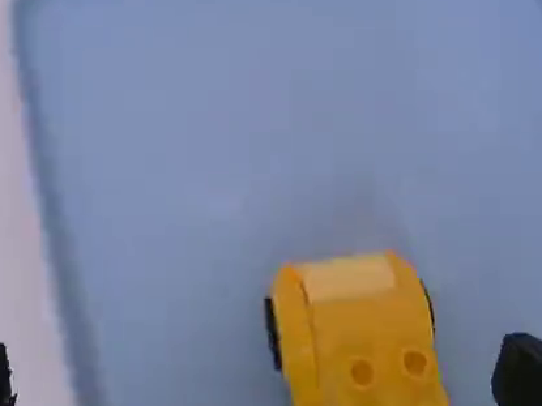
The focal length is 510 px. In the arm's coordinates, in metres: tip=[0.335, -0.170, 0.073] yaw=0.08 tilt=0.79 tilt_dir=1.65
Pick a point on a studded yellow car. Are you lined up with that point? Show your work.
Studded yellow car: pixel (349, 320)
Going straight down, the gripper lands at: (256, 363)
Error right in the image ≈ 0.028 m
Error up in the image ≈ 0.013 m
Image right, in the arm's axes = (cos(yaw), sin(yaw)) = (cos(0.08), sin(0.08)) = (0.997, 0.080)
Image up, in the arm's axes = (-sin(yaw), cos(yaw)) = (-0.080, 0.997)
Move = error right × image right + error up × image up = 0.028 × (0.997, 0.080) + 0.013 × (-0.080, 0.997) = (0.027, 0.015) m
Target = tip + move = (0.335, -0.170) + (0.027, 0.015) = (0.362, -0.155) m
Distance to move = √(0.027² + 0.015²) = 0.031 m
Lined up (within 0.02 m)? 0.031 ≥ 0.02, so no
